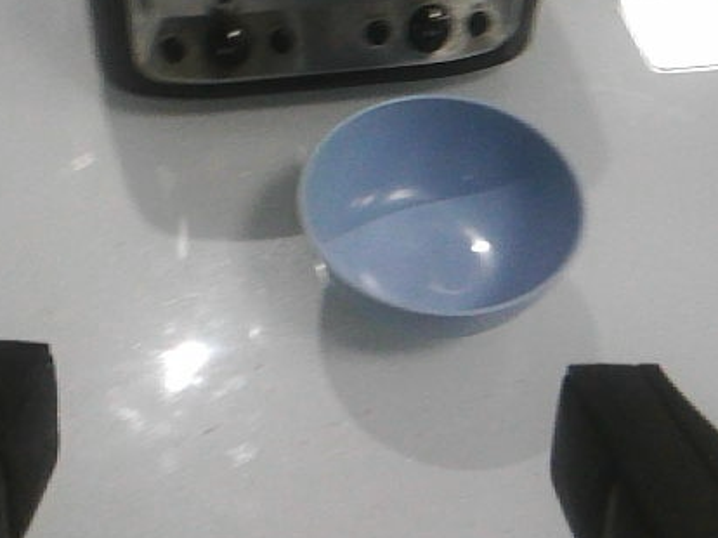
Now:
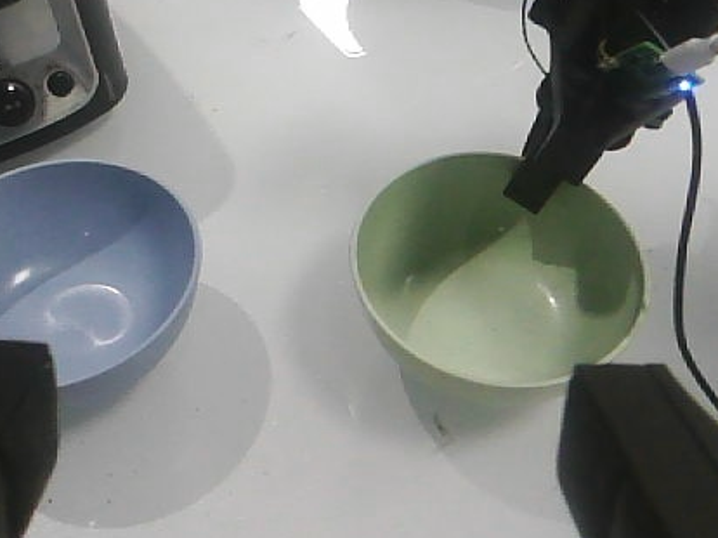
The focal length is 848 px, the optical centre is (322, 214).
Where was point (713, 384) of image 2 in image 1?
out of view
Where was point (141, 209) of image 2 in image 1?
[527, 171]
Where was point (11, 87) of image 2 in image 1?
[436, 14]
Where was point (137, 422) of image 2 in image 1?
[464, 371]
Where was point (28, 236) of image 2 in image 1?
[411, 160]
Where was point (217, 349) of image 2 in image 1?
[556, 333]
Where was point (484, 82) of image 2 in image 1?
out of view
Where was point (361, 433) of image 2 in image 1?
hidden
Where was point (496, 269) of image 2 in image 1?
out of view
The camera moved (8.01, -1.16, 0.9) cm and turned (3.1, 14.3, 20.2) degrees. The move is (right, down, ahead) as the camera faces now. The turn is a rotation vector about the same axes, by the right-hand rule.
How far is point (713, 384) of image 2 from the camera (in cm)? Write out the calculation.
In image 1: out of view, so can't triangulate
Estimated depth ≈ 41.0 cm
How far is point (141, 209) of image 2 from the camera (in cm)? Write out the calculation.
In image 1: (527, 171)
Lens distortion: small
With the camera's turn undone = (527, 171) rotated by (-3.1, -14.3, -20.2) degrees = (297, 187)
Parallax in x = 297 − 141 = 156 px
Pixels from centre = 297 − 322 = -25 px
Depth = (focal length × move right − pixels from centre × move ahead) / parallax = (848 × 8.01 − (-25) × 0.9) / 156 = (6792.48 − (-22.5)) / 156 = 6814.98 / 156 = 43.7 cm
